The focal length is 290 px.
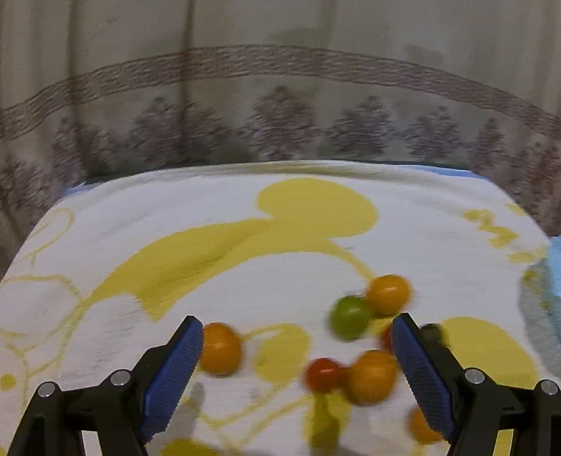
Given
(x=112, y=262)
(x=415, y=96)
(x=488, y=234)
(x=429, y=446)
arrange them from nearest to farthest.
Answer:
(x=429, y=446) < (x=112, y=262) < (x=488, y=234) < (x=415, y=96)

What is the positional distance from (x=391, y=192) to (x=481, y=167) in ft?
1.158

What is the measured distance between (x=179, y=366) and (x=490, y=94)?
2.154 feet

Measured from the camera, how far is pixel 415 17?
0.343 m

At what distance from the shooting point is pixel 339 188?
40.5 cm

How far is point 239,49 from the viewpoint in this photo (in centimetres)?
36.1

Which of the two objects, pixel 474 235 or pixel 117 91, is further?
pixel 117 91

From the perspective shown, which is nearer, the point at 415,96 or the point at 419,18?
the point at 419,18

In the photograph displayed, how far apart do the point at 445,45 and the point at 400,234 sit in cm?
36.8

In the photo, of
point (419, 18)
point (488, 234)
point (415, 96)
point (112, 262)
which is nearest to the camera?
point (112, 262)

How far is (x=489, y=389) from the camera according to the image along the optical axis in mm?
54

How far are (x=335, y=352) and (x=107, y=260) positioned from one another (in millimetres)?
243

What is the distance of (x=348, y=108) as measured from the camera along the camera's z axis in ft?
1.463

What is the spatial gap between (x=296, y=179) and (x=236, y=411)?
1.050ft

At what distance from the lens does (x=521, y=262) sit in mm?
278

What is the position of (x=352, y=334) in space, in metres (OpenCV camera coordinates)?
(0.057, 0.085, 0.215)

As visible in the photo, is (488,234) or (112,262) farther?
(488,234)

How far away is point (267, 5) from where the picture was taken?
325mm

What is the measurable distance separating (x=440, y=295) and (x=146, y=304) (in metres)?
0.282

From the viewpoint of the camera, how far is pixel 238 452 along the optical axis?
0.147 metres

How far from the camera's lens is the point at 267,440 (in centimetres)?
15.5

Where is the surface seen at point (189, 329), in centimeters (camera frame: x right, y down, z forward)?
(-3.5, 3.8, 10.0)

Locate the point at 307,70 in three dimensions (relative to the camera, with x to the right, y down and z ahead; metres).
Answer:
(0.040, -0.251, 0.407)
